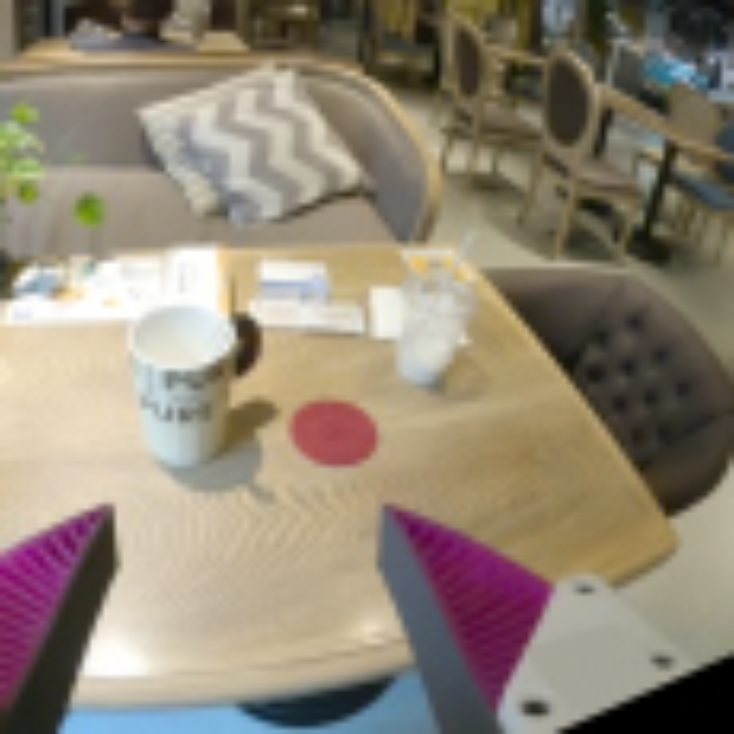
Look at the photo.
So how far is the spot at [309, 98] from the spot at [475, 660] in metres? Digits only.
Answer:
1.60
Pick the farther one: the spot at [181, 226] or the spot at [41, 284].
Answer:
spot at [181, 226]
What depth does the camera see the spot at [309, 98] at in metres? Digits only.
Answer:
1.46
How far away from the viewer does the spot at [143, 322] sit in metres? Digits only.
Answer:
0.45
